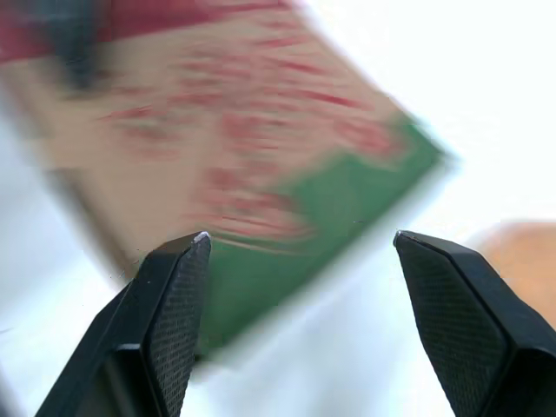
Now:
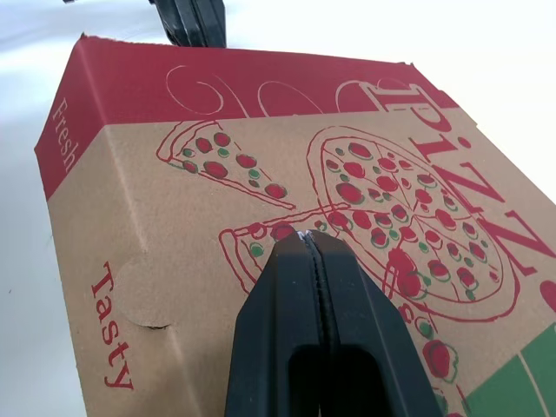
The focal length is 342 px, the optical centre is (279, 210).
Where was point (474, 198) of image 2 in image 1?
[300, 75]
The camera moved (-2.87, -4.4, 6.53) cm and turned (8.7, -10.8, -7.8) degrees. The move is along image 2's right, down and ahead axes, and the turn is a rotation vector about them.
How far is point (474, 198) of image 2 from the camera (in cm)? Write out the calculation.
Same point in image 1: (300, 75)
Lens distortion: small
With the camera's turn undone = (300, 75) rotated by (-8.7, 10.8, 7.8) degrees = (378, 137)
Parallax in x = 378 - 474 = -96 px
Pixels from centre = 378 - 279 = 99 px
Depth = (focal length * move right - pixels from centre * move ahead) / parallax = (342 * (-2.87) - 99 * 6.53) / (-96) = (-981.54 - 646.47) / (-96) = -1628.01 / (-96) = 17.0 cm
